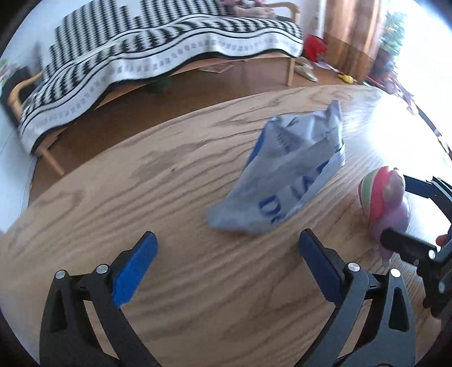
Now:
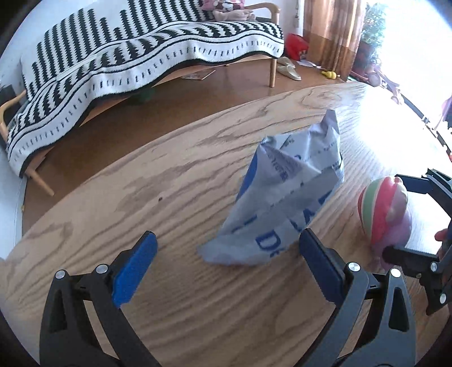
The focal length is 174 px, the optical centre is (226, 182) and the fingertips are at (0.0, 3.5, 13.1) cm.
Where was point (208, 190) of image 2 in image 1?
[218, 165]
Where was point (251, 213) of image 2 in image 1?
[255, 180]
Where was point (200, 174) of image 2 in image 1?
[212, 151]
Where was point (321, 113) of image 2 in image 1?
[327, 105]
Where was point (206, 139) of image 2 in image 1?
[220, 122]
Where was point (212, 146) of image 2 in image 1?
[225, 128]
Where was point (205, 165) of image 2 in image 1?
[217, 144]
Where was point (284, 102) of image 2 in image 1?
[296, 96]
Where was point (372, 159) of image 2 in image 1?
[376, 156]
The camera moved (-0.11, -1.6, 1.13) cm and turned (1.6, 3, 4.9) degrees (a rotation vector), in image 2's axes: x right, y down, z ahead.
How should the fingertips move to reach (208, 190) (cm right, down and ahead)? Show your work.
Match in image 1: (218, 165)
Lens distortion: small
Without the rotation = (218, 165) rotated by (-1.6, -3, -4.9) degrees = (208, 171)
Shift in y = 171 − 190 = -19 px
Pixels from centre = 171 − 182 = -11 px
Depth = (focal length × move down − pixels from centre × move ahead) / shift = (174 × (-1.6) − (-11) × 1.13) / (-19) = (-278.4 − (-12.43)) / (-19) = -265.97 / (-19) = 14.0 cm
Right of the camera = (x − centre x) × depth / focal length = (208 − 226) × 14.0 / 174 = -1.4 cm
Down from the camera = (y − centre y) × depth / focal length = (190 − 182) × 14.0 / 174 = 0.6 cm
From the fingertips = (right, down, depth) − fingertips = (-1.4, 0.6, 14.0) − (0.0, 3.5, 13.1) = (-1.4, -2.9, 0.9) cm
Between the fingers? no
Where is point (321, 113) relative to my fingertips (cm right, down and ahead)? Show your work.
Match in image 1: (327, 105)
Lens distortion: too large to triangulate
Depth by eye ≈ 19.8 cm
Right of the camera ≈ 12.8 cm
Down from the camera ≈ -9.4 cm
From the fingertips = (right, down, depth) − fingertips = (12.8, -9.4, 19.8) − (0.0, 3.5, 13.1) = (12.8, -12.9, 6.7) cm
Between the fingers? no
